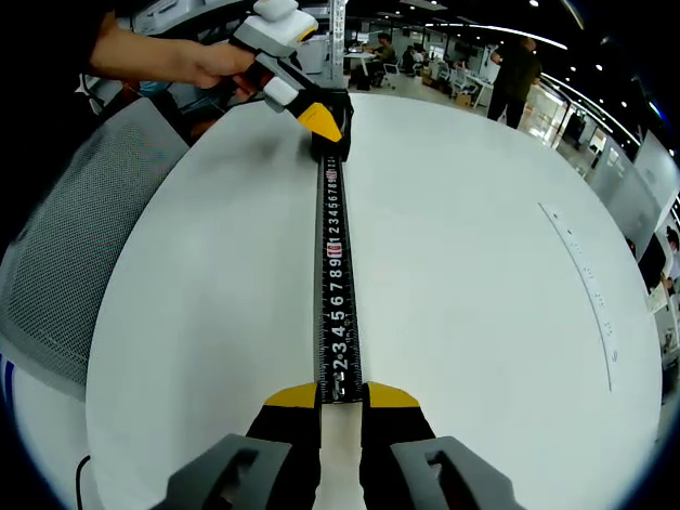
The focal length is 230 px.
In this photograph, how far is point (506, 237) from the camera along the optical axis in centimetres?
19.6

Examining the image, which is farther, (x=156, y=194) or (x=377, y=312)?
(x=156, y=194)

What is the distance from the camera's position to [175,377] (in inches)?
4.47

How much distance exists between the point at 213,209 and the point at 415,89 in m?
4.634

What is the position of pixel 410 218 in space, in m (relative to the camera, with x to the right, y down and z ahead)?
(0.065, -0.035, 0.203)

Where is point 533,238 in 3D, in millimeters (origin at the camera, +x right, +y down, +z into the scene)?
(227, -24, 199)

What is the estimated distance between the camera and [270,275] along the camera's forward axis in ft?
0.540

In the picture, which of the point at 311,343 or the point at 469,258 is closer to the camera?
the point at 311,343

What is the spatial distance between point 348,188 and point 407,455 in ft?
0.722

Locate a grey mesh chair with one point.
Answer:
(92, 244)

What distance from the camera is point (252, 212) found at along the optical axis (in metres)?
0.206

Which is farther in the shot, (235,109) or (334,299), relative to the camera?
(235,109)

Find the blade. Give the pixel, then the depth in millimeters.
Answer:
(337,266), 153 millimeters

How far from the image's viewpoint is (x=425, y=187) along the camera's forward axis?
0.766 feet

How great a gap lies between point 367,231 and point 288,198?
8.6cm

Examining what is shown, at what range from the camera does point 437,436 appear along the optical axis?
0.323ft

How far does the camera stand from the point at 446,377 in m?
0.122

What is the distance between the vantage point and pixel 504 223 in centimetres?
20.9

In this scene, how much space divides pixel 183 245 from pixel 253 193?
0.297 ft
